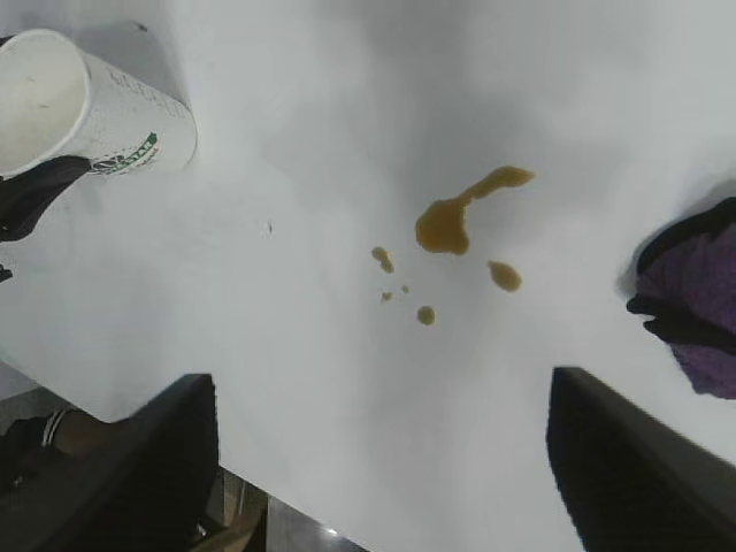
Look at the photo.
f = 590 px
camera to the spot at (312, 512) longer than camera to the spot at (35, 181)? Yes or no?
Yes
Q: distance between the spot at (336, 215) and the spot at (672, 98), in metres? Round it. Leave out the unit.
0.19
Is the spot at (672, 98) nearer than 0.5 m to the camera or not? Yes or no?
Yes
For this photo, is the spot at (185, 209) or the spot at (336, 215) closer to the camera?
spot at (336, 215)
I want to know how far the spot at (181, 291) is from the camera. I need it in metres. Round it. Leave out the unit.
0.45
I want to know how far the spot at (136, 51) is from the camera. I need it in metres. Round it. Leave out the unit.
0.44
